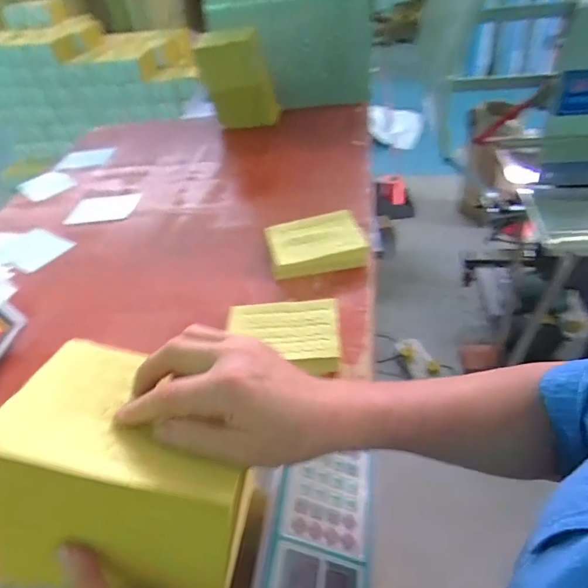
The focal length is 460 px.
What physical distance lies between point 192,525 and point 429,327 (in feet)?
6.151

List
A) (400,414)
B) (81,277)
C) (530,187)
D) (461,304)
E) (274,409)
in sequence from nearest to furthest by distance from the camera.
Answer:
1. (274,409)
2. (400,414)
3. (81,277)
4. (530,187)
5. (461,304)

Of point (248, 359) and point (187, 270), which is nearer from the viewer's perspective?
point (248, 359)

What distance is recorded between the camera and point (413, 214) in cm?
232.6

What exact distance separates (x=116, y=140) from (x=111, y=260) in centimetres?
76.8

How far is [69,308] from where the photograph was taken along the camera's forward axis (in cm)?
78.2

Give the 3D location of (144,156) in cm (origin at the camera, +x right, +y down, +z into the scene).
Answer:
(-46.6, -43.1, 144.8)

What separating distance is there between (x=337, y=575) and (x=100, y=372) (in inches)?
10.85

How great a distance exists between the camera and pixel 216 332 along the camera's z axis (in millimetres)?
333

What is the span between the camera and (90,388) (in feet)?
1.099

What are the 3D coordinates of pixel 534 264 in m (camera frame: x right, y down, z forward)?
(0.951, -0.117, 1.832)

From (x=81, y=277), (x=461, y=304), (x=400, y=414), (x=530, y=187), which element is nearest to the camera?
(x=400, y=414)

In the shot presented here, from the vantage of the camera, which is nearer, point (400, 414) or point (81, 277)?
point (400, 414)

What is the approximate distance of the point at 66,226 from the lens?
102.0 centimetres

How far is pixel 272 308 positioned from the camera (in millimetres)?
705

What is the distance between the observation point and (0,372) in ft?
2.354

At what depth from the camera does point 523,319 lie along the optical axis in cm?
140.4

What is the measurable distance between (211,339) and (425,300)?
1.817 m

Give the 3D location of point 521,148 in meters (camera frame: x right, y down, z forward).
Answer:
(0.650, -0.416, 1.323)

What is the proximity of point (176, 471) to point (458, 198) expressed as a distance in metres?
2.791

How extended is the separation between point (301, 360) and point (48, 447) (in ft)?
1.250

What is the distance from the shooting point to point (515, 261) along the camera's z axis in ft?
6.032

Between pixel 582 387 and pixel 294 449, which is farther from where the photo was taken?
pixel 582 387
